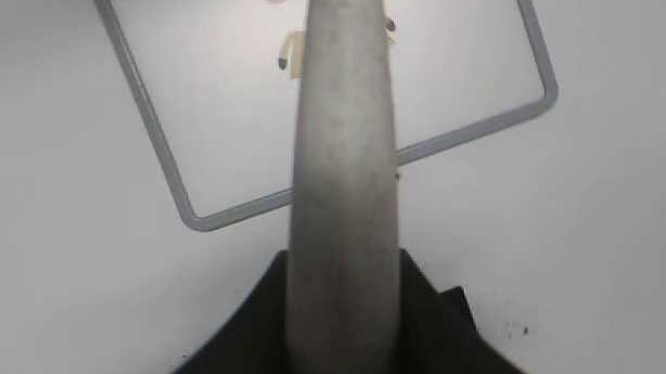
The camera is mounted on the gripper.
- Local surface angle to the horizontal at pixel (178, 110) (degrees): 1
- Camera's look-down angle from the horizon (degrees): 83
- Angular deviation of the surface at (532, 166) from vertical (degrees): 90
